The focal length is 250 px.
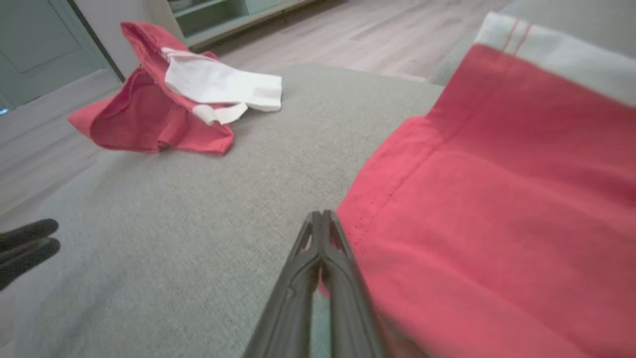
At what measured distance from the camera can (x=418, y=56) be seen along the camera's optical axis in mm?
1239

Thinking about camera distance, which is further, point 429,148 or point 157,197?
point 157,197

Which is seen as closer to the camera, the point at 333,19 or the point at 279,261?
the point at 279,261

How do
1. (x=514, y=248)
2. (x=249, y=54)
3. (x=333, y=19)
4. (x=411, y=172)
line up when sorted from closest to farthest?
(x=514, y=248)
(x=411, y=172)
(x=249, y=54)
(x=333, y=19)

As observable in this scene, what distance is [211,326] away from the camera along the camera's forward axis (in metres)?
0.133

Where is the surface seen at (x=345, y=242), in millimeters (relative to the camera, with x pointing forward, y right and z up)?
(84, 9, -15)

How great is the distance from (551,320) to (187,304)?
0.558 feet

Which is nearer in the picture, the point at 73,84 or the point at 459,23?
the point at 459,23

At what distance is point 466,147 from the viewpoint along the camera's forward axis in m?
0.114

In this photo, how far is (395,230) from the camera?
93 millimetres

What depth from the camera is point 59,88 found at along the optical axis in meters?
2.173

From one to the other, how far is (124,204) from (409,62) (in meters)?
1.344

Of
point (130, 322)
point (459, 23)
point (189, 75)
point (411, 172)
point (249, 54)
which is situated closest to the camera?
point (411, 172)

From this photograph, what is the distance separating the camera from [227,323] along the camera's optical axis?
132mm

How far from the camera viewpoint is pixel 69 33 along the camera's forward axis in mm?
2068

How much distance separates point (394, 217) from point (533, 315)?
52 millimetres

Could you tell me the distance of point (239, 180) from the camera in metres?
0.211

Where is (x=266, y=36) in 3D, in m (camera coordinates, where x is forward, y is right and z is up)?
(2.006, -0.430, 1.347)

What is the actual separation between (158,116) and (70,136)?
164.7 centimetres

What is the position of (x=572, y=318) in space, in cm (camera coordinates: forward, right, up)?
(7.1, 7.7, -3.6)

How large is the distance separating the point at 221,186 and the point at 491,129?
0.629ft

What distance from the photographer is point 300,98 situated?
302mm

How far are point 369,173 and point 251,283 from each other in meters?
0.094
